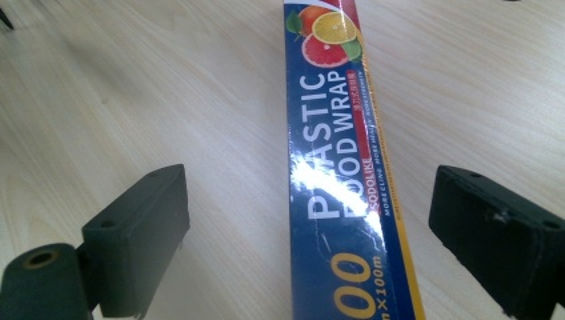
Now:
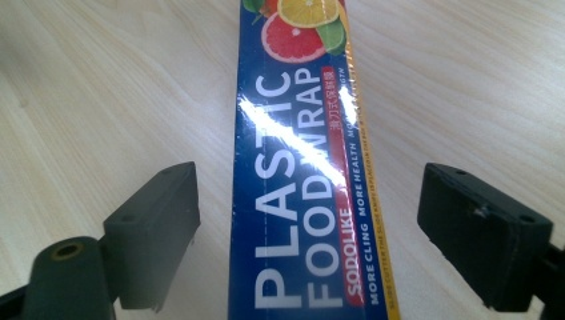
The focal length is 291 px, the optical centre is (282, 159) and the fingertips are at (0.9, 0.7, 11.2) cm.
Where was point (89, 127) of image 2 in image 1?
[158, 119]
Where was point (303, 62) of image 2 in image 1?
[332, 67]
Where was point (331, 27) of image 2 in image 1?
[351, 44]
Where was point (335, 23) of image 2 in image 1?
[354, 41]
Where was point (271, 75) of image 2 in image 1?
[310, 75]
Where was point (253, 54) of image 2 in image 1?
[297, 61]
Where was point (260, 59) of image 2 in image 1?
[302, 64]
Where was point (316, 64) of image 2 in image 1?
[342, 68]
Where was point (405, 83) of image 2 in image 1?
[406, 90]
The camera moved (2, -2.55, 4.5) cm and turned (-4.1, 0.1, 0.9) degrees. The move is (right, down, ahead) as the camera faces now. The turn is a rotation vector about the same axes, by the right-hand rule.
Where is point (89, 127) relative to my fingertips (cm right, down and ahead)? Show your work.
In image 1: (158, 119)
Lens distortion: small
Without the rotation = (158, 119) rotated by (4.1, -0.1, -0.9) degrees = (155, 99)
Disparity in x = 155 - 89 = 66 px
Pixels from centre = 155 - 282 = -127 px
Depth = (focal length * move right - pixels from centre * move ahead) / disparity = (291 * 2 - (-127) * 4.5) / 66 = (582 - (-571.5)) / 66 = 1153.5 / 66 = 17.5 cm
Right of the camera = (x - centre x) * depth / focal length = (89 - 282) * 17.5 / 291 = -11.6 cm
Down from the camera = (y - centre y) * depth / focal length = (127 - 159) * 17.5 / 291 = -1.9 cm
Offset = (right, down, depth) - fingertips = (-11.6, -1.9, 17.5) - (0.9, 0.7, 11.2) = (-12.5, -2.6, 6.3) cm
If I closed now, would that point be between the fingertips? no
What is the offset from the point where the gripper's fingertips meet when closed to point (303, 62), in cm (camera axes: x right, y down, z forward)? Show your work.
In image 1: (332, 67)
Lens distortion: small
Without the rotation = (332, 67) rotated by (4.1, -0.1, -0.9) degrees = (331, 43)
Disparity in x = 331 - 303 = 28 px
Pixels from centre = 331 - 282 = 49 px
Depth = (focal length * move right - pixels from centre * move ahead) / disparity = (291 * 2 - 49 * 4.5) / 28 = (582 - 220.5) / 28 = 361.5 / 28 = 12.9 cm
Right of the camera = (x - centre x) * depth / focal length = (303 - 282) * 12.9 / 291 = 0.9 cm
Down from the camera = (y - centre y) * depth / focal length = (62 - 159) * 12.9 / 291 = -4.3 cm
Offset = (right, down, depth) - fingertips = (0.9, -4.3, 12.9) - (0.9, 0.7, 11.2) = (0.0, -5.0, 1.7) cm
If I closed now, would that point be between the fingertips? no
